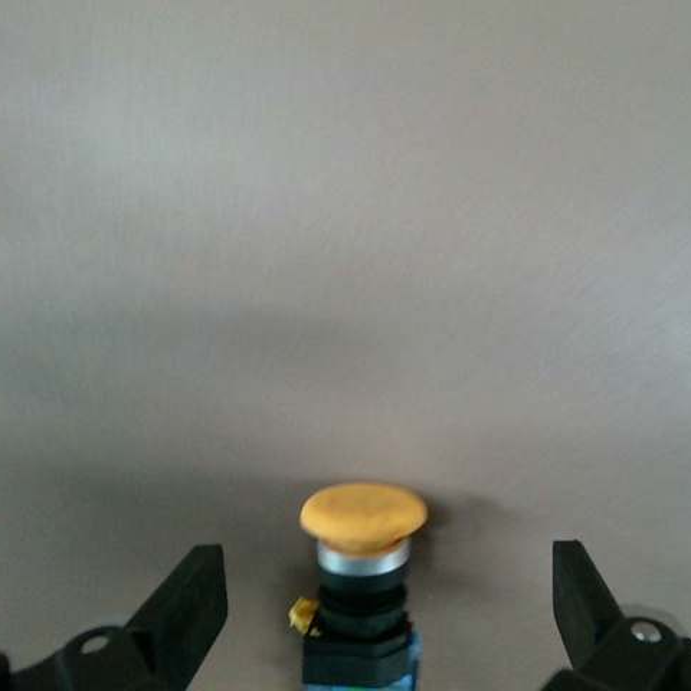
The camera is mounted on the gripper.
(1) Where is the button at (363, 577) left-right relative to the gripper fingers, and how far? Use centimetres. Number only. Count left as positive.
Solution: 0.8
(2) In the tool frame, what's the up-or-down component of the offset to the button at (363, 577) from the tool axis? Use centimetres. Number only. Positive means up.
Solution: -1.0
